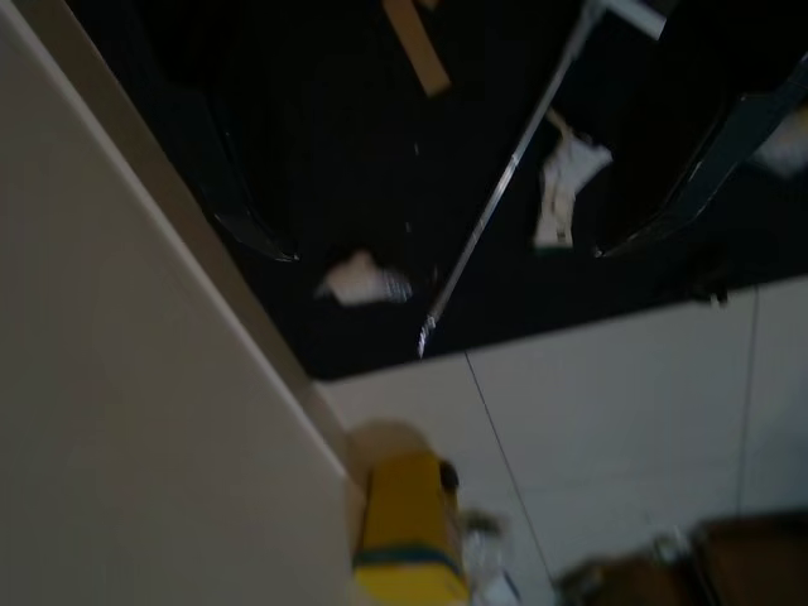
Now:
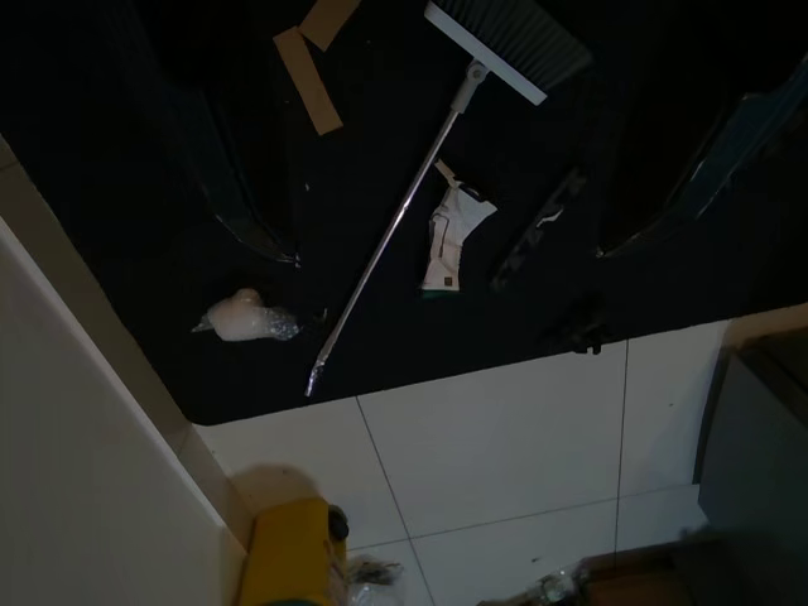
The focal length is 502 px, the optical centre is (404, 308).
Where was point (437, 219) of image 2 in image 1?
[548, 170]
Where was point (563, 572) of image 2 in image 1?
[677, 529]
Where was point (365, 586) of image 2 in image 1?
[476, 536]
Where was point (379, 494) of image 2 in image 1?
[488, 448]
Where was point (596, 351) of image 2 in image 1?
[721, 300]
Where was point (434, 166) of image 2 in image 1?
[546, 116]
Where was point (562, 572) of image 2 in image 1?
[676, 529]
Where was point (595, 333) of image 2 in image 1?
[719, 282]
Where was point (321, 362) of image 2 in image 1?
[433, 322]
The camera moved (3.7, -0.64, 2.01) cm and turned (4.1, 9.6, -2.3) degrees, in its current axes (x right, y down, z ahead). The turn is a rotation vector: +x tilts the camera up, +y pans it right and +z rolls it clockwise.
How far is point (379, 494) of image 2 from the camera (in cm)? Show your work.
Same point in image 1: (488, 448)
Lens distortion: small
With the camera's turn undone = (488, 448) rotated by (-4.1, -9.6, 2.3) degrees = (398, 487)
Parallax in x = 398 - 379 = 19 px
Pixels from centre = 398 - 404 = -6 px
Depth = (focal length × move right - pixels from centre × move ahead) / parallax = (502 × 3.7 - (-6) × 2.01) / 19 = (1857.4 - (-12.06)) / 19 = 1869.46 / 19 = 98.4 cm
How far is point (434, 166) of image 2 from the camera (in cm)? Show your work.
Same point in image 1: (546, 116)
Lens distortion: small
With the camera's turn undone = (546, 116) rotated by (-4.1, -9.6, 2.3) degrees = (463, 166)
Parallax in x = 463 - 434 = 29 px
Pixels from centre = 463 - 404 = 59 px
Depth = (focal length × move right - pixels from centre × move ahead) / parallax = (502 × 3.7 - 59 × 2.01) / 29 = (1857.4 - 118.59) / 29 = 1738.81 / 29 = 60.0 cm
